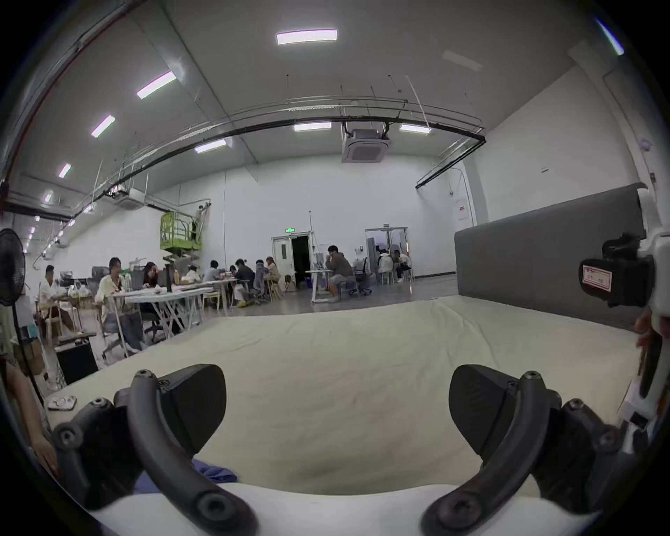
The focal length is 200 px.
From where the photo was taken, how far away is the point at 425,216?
24.213ft

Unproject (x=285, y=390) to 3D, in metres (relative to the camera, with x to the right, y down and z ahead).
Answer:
(-0.134, 0.331, 0.466)

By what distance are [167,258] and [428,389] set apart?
7.738 m

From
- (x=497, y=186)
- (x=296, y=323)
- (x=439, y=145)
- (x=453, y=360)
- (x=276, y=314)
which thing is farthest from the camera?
(x=439, y=145)

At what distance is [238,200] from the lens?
22.916 ft

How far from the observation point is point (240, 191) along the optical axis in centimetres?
699.0

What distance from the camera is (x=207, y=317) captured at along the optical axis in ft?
11.554

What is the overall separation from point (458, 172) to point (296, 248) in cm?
729.7

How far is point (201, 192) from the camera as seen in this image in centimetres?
685.9

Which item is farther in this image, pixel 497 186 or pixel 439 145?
pixel 439 145

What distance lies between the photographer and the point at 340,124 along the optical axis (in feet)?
17.477

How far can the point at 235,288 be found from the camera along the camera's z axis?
450.8cm

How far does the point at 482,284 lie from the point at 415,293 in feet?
12.241

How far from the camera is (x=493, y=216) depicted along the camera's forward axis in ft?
19.273

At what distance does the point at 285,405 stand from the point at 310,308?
3.663 m

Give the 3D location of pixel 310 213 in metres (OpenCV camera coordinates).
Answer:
(-0.915, -2.065, 7.167)

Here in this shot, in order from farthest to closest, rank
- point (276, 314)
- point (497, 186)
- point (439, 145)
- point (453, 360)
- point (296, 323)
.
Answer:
point (439, 145)
point (497, 186)
point (276, 314)
point (296, 323)
point (453, 360)

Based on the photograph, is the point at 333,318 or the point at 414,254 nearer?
the point at 333,318

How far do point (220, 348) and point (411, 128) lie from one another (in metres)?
7.442

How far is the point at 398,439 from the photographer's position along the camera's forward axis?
26.3 cm

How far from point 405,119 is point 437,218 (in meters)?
5.099

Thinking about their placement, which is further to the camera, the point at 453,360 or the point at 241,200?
the point at 241,200

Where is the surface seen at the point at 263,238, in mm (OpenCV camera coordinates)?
(-2663, -1110, 7066)
